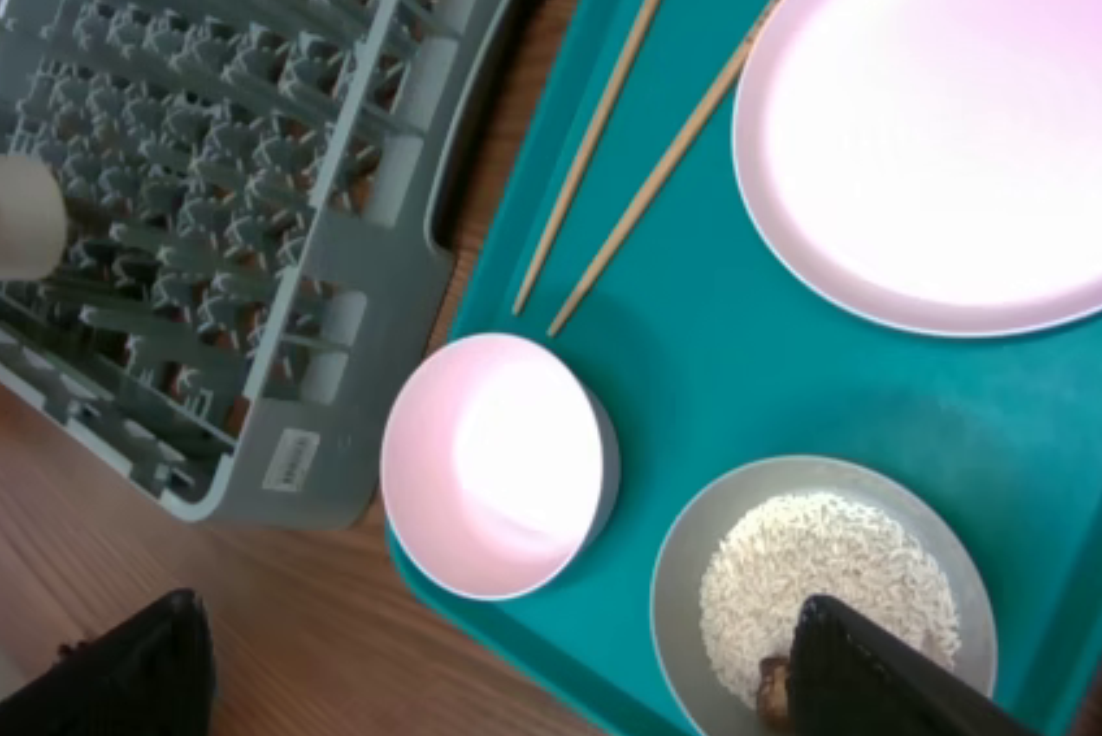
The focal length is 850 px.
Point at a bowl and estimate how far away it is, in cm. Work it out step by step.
Pixel: (500, 448)
Edges: (407, 383), (577, 552)
Size in the image = sqrt((577 - 407)**2 + (552 - 383)**2) = 240 px
Physical size ~ 11.5 cm
Depth = focal length * physical size / size in the image = 850 * 11.5 / 240 = 40.7 cm
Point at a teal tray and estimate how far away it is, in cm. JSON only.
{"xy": [1038, 427], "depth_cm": 31.5}
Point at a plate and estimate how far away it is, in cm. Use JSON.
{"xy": [1014, 89], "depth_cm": 33.3}
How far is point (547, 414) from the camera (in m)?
0.41
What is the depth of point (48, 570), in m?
0.63
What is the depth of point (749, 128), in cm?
37.6
